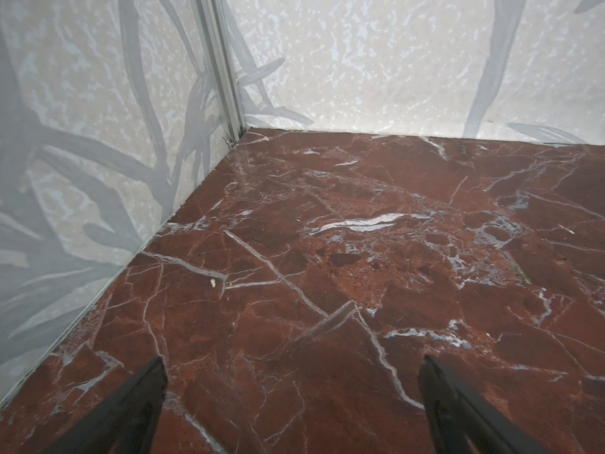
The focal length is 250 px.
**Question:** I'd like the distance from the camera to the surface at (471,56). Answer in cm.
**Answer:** Depth: 34.0 centimetres.

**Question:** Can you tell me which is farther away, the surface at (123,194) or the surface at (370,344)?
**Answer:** Farther: the surface at (123,194)

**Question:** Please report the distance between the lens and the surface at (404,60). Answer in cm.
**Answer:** It's roughly 36.2 centimetres from the lens.

